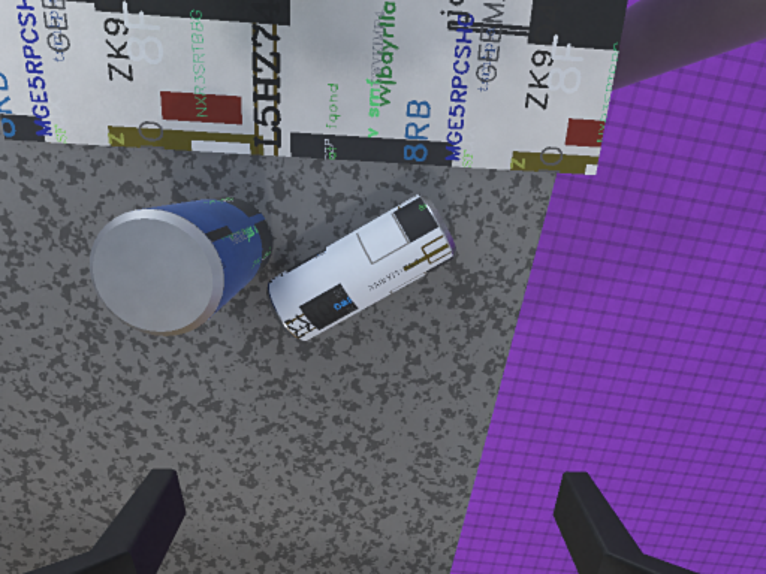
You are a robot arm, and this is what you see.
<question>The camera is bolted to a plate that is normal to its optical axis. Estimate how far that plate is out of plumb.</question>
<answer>75°</answer>
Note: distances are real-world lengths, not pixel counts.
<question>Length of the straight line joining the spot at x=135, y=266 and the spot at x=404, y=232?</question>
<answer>16 cm</answer>
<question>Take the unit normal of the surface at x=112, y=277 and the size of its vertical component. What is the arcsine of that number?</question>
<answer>90°</answer>
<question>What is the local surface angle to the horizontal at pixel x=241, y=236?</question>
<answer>90°</answer>
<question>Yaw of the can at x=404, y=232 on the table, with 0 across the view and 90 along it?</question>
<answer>30°</answer>
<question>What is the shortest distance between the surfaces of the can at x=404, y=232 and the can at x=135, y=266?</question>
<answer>1 cm</answer>
